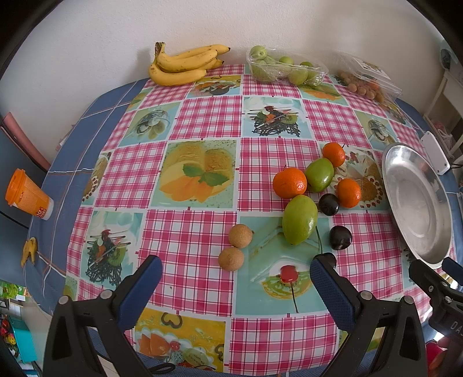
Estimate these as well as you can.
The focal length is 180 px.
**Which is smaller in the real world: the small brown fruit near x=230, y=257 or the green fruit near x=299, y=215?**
The small brown fruit.

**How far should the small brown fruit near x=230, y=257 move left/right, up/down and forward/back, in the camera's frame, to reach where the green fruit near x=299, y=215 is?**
Right 0.070m / up 0.041m / forward 0.000m.

